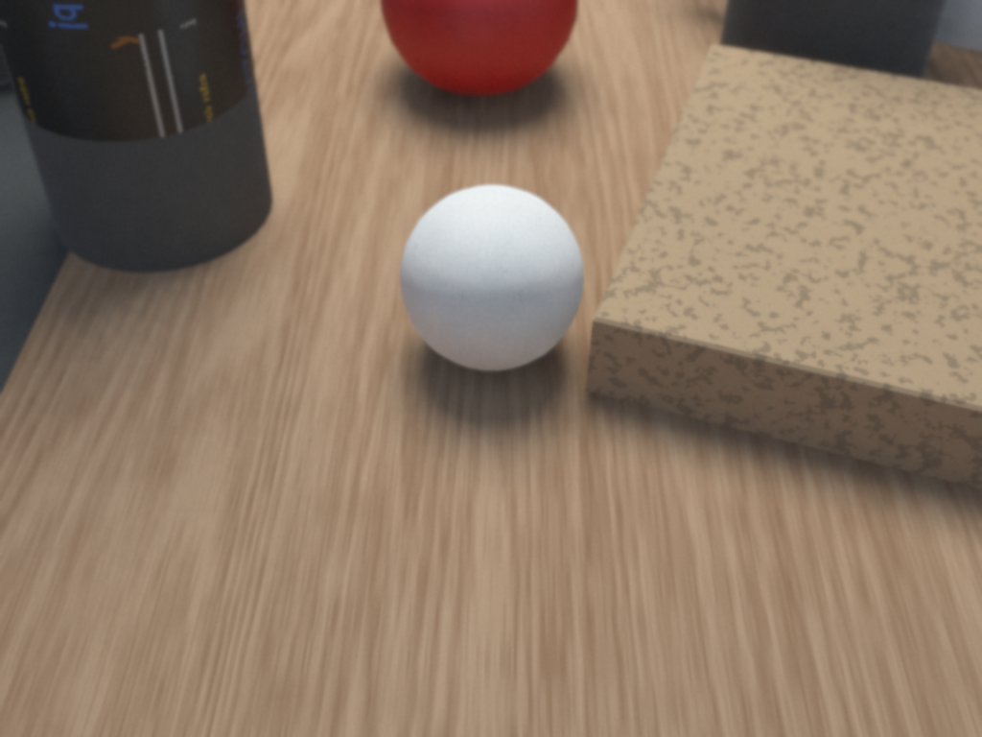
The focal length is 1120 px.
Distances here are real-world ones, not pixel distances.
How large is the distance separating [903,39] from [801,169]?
0.289 feet

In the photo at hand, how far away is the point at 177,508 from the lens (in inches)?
9.42

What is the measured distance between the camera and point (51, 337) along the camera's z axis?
278 mm

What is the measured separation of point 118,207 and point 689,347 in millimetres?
146

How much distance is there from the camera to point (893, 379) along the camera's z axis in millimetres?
237

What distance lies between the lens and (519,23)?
329 millimetres

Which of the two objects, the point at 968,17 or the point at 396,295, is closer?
the point at 396,295

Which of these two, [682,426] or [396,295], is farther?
[396,295]

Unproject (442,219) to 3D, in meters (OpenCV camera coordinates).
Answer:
(-0.011, -0.033, 0.249)

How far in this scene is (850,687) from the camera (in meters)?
0.21

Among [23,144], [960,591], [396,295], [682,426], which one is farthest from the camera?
[23,144]

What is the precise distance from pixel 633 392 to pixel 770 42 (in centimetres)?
15.6

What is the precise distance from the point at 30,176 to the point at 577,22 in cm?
19.4

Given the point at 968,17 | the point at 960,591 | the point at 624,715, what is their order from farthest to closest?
the point at 968,17, the point at 960,591, the point at 624,715

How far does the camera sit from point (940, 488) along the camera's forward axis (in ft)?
0.81

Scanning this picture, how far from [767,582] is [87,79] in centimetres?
18.7

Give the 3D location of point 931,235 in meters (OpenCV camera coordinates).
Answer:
(0.107, -0.032, 0.274)

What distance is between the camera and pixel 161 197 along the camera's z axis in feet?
0.92

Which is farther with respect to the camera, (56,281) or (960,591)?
(56,281)

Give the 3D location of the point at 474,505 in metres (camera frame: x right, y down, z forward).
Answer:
(-0.004, 0.029, 0.241)

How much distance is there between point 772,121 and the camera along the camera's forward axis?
0.31 metres

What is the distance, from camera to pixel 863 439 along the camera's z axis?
247 millimetres
